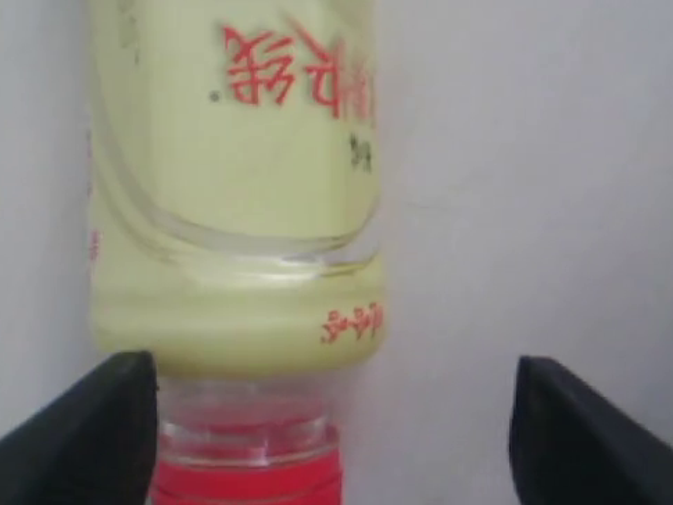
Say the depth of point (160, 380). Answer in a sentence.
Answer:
It's roughly 0.132 metres from the lens.
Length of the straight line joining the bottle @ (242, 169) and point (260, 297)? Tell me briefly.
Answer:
Roughly 0.023 metres.
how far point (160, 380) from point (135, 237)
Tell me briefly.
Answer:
Just about 0.028 metres.
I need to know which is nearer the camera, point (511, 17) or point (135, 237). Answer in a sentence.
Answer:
That would be point (135, 237).
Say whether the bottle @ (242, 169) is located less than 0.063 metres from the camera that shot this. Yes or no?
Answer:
No
